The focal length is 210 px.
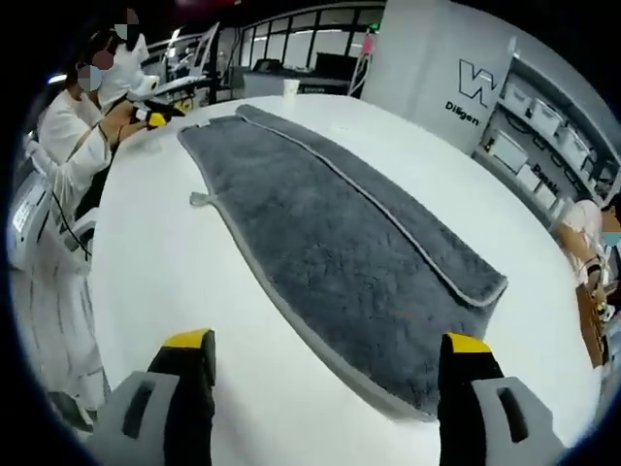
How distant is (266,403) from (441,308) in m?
0.193

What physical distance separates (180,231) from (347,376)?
0.769ft

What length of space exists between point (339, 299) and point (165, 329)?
0.548ft

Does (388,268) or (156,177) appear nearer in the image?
(388,268)

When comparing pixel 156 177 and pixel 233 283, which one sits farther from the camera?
pixel 156 177

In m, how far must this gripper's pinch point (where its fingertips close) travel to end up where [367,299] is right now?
0.067

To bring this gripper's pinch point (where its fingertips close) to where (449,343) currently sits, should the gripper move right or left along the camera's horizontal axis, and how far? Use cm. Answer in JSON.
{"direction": "right", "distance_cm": 5.8}

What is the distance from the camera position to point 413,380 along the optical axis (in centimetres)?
13.7

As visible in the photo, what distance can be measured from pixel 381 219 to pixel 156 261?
28.3 cm

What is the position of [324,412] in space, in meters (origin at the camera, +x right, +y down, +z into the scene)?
(0.002, 0.132, 0.119)

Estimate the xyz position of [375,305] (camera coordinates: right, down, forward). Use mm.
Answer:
(50, 60, 184)

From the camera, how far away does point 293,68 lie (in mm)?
2370

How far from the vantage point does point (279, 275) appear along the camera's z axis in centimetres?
19.1

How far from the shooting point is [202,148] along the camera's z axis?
0.335 m

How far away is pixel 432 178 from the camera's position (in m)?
0.414

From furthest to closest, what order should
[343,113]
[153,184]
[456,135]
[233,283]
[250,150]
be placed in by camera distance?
[456,135] > [343,113] > [250,150] > [153,184] > [233,283]

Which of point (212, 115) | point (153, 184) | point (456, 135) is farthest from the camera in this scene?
point (456, 135)

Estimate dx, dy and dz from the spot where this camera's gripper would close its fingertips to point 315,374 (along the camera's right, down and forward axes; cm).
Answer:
(-1.7, 5.1, 1.2)

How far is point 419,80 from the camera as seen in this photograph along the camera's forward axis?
1.702 metres

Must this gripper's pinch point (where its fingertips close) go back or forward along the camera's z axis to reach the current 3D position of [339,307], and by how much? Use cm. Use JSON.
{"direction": "forward", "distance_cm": 5.1}

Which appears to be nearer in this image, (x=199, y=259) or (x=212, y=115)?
(x=199, y=259)

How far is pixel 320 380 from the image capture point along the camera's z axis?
0.450ft

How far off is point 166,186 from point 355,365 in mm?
355

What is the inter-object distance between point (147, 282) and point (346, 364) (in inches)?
8.31

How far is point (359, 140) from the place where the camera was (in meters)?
0.471

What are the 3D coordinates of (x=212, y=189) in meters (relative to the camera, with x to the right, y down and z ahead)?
(-0.155, -0.073, 0.256)

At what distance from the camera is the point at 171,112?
0.365 m
